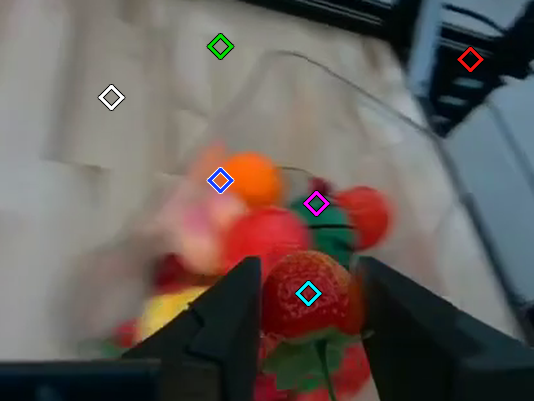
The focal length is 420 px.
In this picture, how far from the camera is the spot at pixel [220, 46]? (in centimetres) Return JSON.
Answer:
{"value_cm": 45.7}
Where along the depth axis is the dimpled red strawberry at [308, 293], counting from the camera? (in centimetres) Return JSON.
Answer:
{"value_cm": 9.5}
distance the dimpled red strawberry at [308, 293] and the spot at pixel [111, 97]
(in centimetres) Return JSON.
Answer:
{"value_cm": 32.2}
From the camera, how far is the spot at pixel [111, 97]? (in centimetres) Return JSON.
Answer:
{"value_cm": 36.2}
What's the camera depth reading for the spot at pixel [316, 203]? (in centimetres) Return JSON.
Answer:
{"value_cm": 29.8}
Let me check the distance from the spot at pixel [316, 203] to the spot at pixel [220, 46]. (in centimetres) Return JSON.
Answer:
{"value_cm": 24.8}
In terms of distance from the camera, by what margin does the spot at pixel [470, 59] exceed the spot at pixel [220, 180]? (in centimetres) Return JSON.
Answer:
{"value_cm": 32.0}
